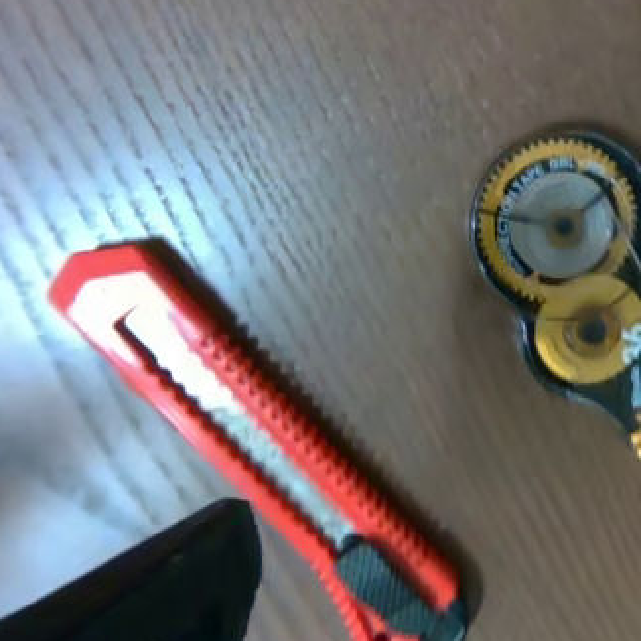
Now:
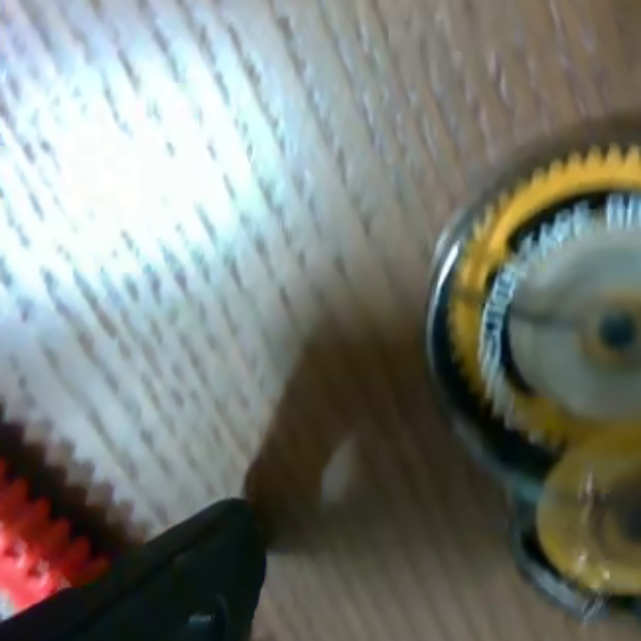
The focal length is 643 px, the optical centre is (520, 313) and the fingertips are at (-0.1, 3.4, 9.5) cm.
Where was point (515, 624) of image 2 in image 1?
[530, 426]
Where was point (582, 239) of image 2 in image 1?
[541, 180]
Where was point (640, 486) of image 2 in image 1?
[586, 312]
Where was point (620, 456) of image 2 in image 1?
[573, 296]
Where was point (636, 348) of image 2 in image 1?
[573, 233]
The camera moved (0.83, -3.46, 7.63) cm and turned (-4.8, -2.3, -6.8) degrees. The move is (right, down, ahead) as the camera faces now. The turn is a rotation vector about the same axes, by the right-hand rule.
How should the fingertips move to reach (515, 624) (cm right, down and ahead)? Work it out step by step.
Same point in image 1: (530, 426)
Lens distortion: small
Without the rotation = (530, 426) rotated by (4.8, 2.3, 6.8) degrees = (545, 373)
Parallax in y = 373 − 624 = -251 px
Pixels from centre = 373 − 313 = 60 px
Depth = (focal length × move down − pixels from centre × move ahead) / parallax = (643 × (-3.46) − 60 × 7.63) / (-251) = (-2224.78 − 457.8) / (-251) = -2682.58 / (-251) = 10.7 cm
Right of the camera = (x − centre x) × depth / focal length = (515 − 520) × 10.7 / 643 = -0.1 cm
Down from the camera = (y − centre y) × depth / focal length = (624 − 313) × 10.7 / 643 = 5.2 cm
Offset = (right, down, depth) − fingertips = (-0.1, 5.2, 10.7) − (-0.1, 3.4, 9.5) = (0.0, 1.8, 1.2) cm
Between the fingers? no
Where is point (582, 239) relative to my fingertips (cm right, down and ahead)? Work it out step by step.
Same point in image 1: (541, 180)
Lens distortion: small
Without the rotation = (541, 180) rotated by (4.8, 2.3, 6.8) degrees = (587, 127)
Parallax in y = 127 − 239 = -112 px
Pixels from centre = 127 − 313 = -186 px
Depth = (focal length × move down − pixels from centre × move ahead) / parallax = (643 × (-3.46) − (-186) × 7.63) / (-112) = (-2224.78 − (-1419.18)) / (-112) = -805.6 / (-112) = 7.2 cm
Right of the camera = (x − centre x) × depth / focal length = (582 − 520) × 7.2 / 643 = 0.7 cm
Down from the camera = (y − centre y) × depth / focal length = (239 − 313) × 7.2 / 643 = -0.8 cm
Offset = (right, down, depth) − fingertips = (0.7, -0.8, 7.2) − (-0.1, 3.4, 9.5) = (0.8, -4.2, -2.3) cm
Between the fingers? no
